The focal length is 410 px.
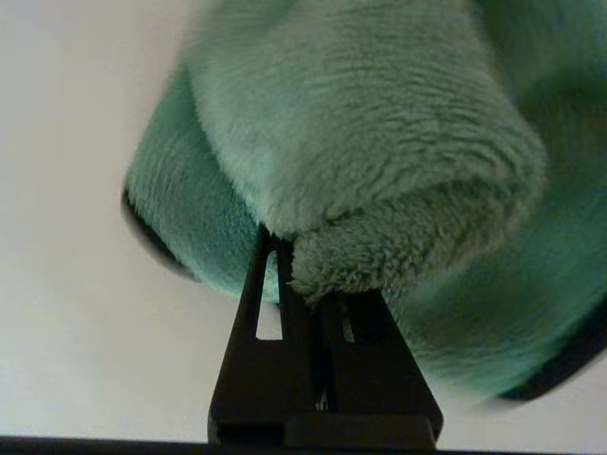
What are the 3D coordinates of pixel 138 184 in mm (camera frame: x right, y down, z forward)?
(-57, -15, 139)

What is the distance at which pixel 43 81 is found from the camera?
0.444ft

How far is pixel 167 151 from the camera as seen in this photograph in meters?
0.136

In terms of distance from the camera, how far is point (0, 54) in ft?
0.437

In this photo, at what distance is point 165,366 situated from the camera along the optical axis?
0.155 meters

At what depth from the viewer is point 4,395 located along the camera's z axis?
15.4 cm

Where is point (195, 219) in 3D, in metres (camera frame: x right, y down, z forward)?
(-0.037, -0.003, 0.139)

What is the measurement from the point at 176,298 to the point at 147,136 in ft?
0.196

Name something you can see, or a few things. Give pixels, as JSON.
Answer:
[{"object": "green cloth", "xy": [365, 145]}]

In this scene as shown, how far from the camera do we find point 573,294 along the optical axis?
5.90 inches

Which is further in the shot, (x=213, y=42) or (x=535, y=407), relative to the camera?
(x=535, y=407)

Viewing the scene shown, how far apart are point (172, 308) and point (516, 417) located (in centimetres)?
13.8

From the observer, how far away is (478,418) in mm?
163

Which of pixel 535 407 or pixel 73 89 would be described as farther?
pixel 535 407

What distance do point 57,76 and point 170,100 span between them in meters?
0.041

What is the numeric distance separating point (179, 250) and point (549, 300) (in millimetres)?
129

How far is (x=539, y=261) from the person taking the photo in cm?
14.5
